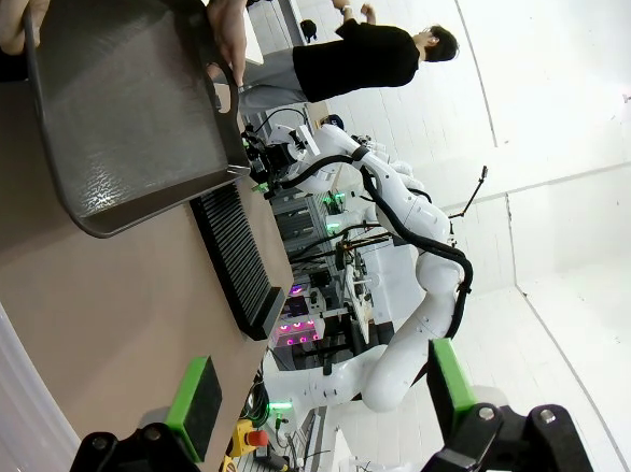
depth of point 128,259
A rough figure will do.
~46 centimeters

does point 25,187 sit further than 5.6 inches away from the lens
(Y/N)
Y

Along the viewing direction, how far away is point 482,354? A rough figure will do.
~342 centimeters

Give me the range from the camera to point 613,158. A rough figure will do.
~361 centimeters

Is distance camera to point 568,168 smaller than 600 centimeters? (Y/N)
Y

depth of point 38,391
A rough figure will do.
~19 centimeters

